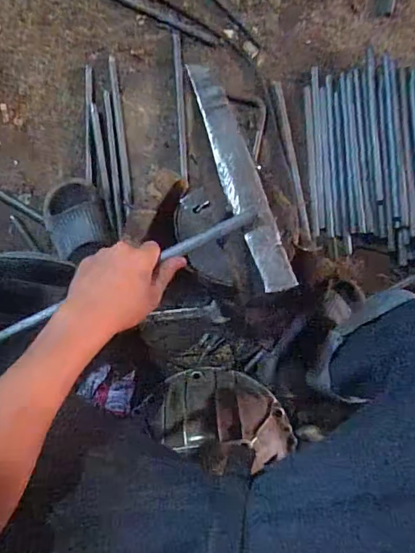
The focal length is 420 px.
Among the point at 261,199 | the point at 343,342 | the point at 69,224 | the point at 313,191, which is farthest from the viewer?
the point at 313,191

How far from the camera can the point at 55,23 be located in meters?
0.870

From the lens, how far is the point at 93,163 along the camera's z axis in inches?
32.84

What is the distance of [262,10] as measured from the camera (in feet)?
2.948

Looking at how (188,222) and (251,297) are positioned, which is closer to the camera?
(188,222)

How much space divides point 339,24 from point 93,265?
0.816m

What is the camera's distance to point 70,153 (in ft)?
2.782

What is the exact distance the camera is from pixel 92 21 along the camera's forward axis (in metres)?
0.874

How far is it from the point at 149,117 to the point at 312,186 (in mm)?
359

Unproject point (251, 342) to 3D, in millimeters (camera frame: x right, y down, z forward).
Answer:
(85, 129, 833)

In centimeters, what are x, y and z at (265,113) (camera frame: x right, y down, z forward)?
(11.8, -33.3, 86.9)

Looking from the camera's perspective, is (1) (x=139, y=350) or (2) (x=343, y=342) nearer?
(2) (x=343, y=342)

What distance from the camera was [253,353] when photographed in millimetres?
831

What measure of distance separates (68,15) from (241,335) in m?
0.742

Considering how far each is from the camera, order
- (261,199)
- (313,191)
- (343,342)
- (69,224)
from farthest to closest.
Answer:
(313,191), (69,224), (343,342), (261,199)

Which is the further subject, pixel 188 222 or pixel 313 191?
pixel 313 191

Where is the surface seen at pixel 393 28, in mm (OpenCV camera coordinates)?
(395, -528, 902)

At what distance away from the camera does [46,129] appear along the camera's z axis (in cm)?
85.5

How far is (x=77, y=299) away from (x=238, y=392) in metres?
0.437

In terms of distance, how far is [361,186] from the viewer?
85.3 cm

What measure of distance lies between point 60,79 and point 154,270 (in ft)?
2.023

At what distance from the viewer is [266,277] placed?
1.604 feet

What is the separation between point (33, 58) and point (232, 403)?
0.784 m
